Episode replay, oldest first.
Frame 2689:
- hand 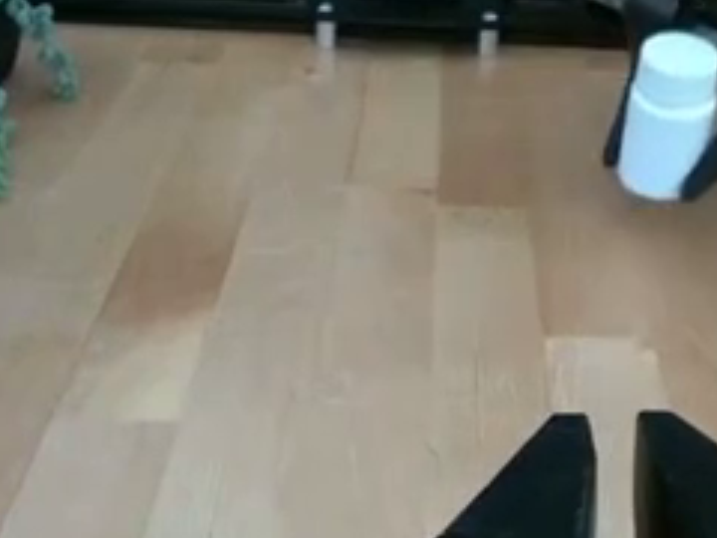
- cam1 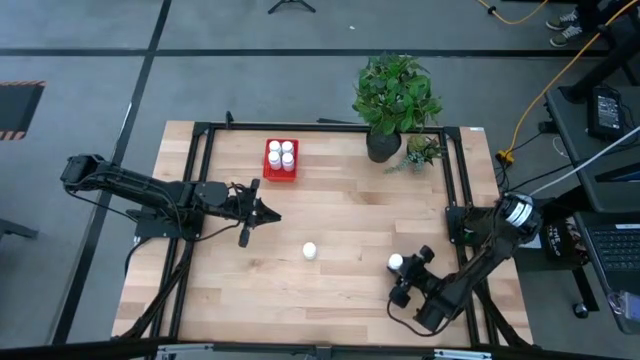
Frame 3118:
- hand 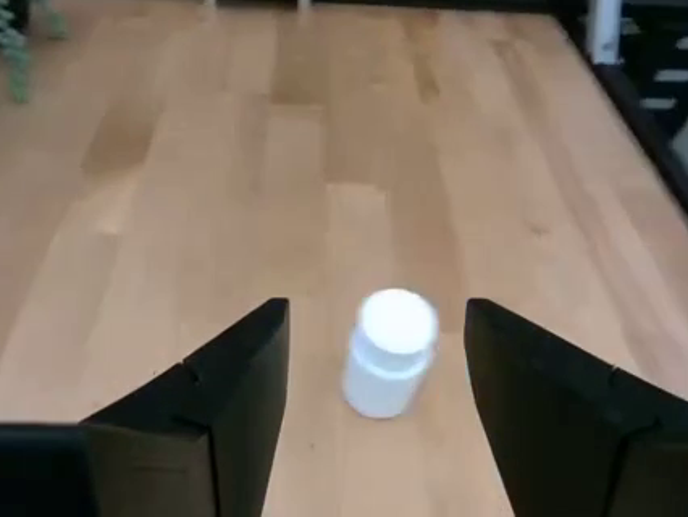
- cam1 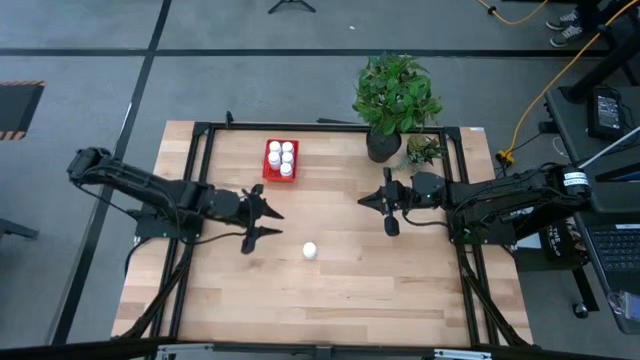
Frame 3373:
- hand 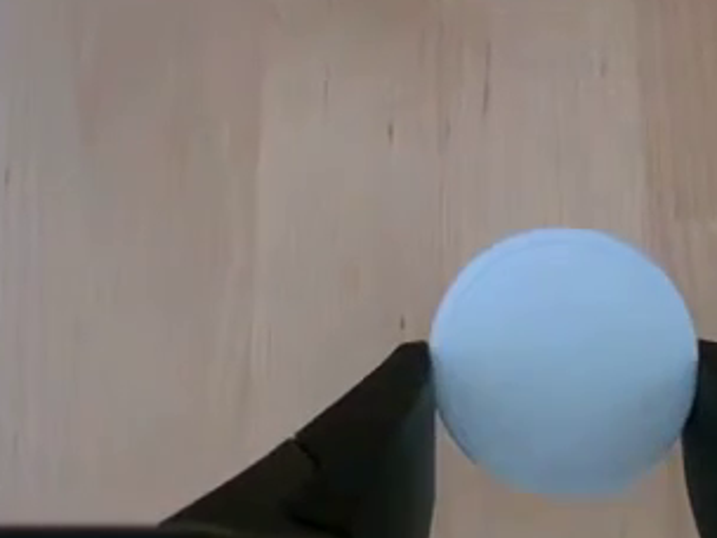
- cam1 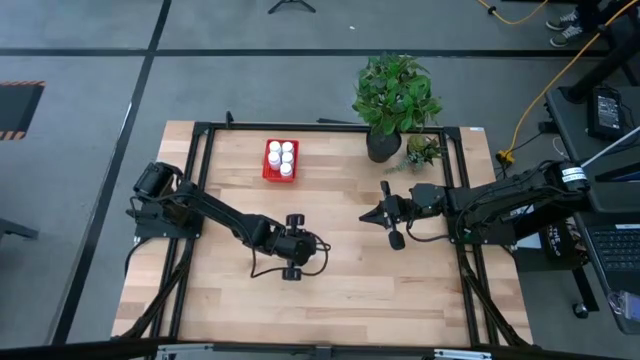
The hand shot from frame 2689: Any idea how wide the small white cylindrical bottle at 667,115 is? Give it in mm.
40 mm wide.
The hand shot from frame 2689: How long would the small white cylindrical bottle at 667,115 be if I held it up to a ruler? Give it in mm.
Around 75 mm long.
